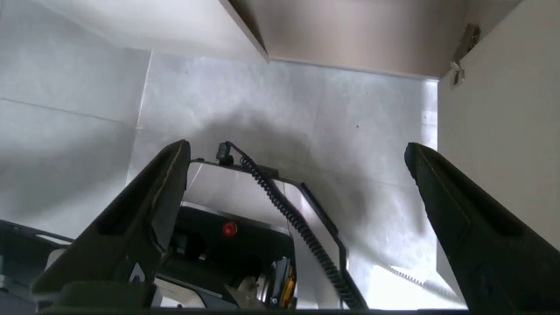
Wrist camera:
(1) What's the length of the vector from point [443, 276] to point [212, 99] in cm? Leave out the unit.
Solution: 74.1
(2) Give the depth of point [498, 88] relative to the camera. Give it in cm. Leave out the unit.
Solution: 36.7
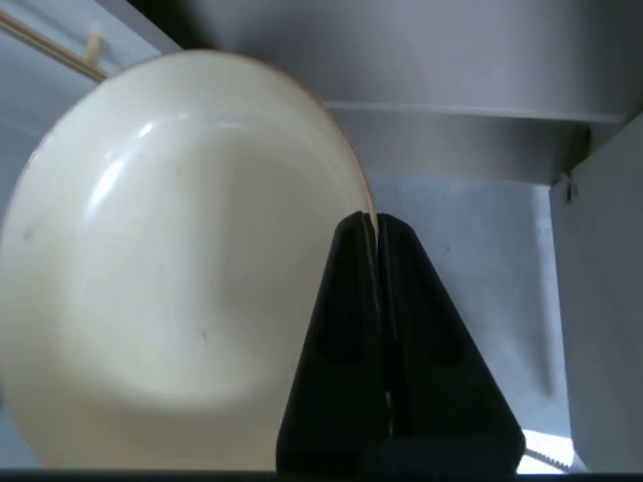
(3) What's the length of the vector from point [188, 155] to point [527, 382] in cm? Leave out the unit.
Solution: 78.7
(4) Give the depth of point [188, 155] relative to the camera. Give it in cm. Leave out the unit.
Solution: 19.2
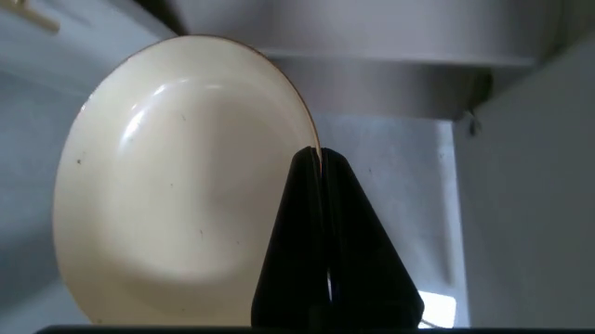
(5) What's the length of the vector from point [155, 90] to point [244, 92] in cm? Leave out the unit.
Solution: 5.5
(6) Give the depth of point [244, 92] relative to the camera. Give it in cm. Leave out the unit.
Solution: 16.7
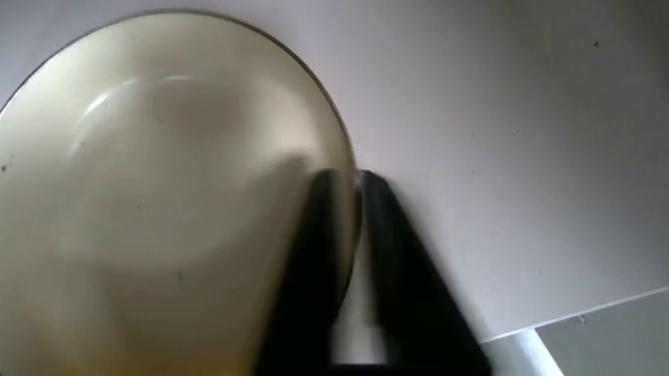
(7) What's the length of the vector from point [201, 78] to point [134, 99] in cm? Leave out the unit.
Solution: 3.4
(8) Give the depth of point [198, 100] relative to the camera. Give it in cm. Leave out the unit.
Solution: 17.2
